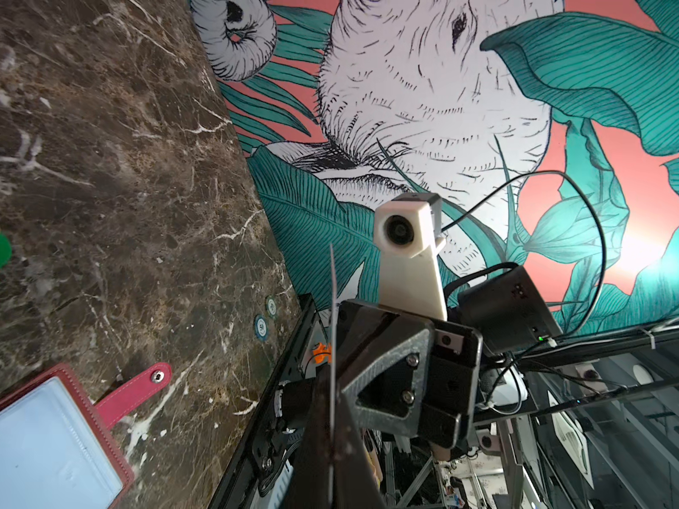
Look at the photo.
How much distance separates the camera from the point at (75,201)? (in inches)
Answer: 9.2 inches
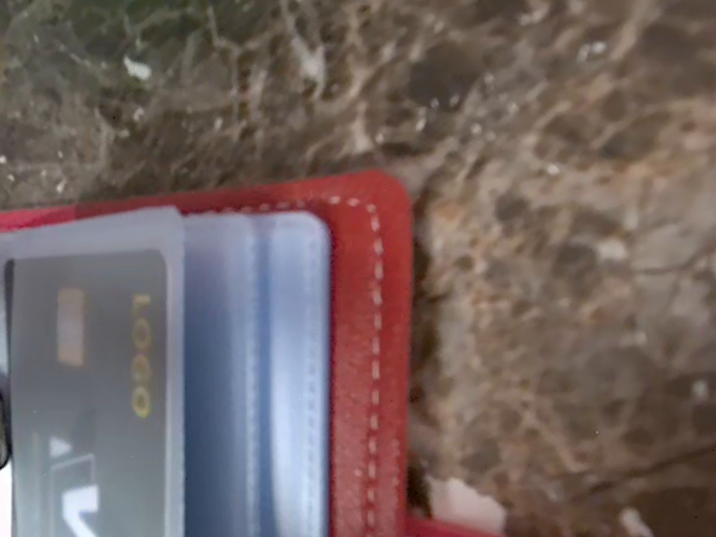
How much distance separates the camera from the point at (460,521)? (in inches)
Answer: 3.7 inches
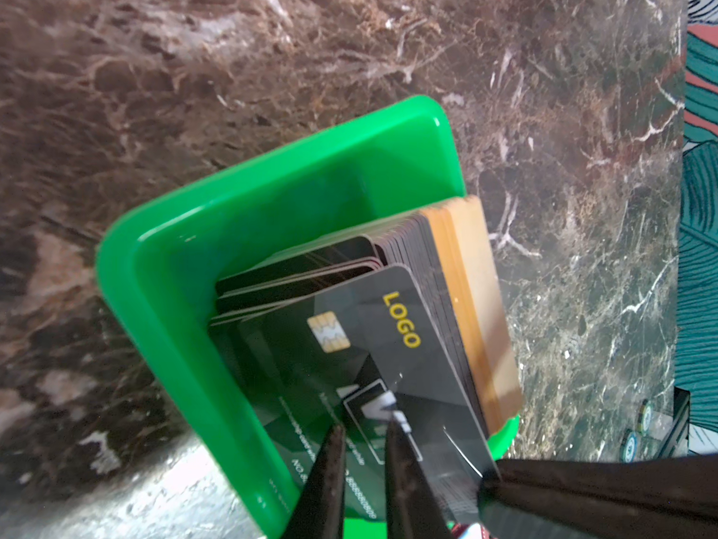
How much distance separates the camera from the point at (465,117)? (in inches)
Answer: 6.4 inches
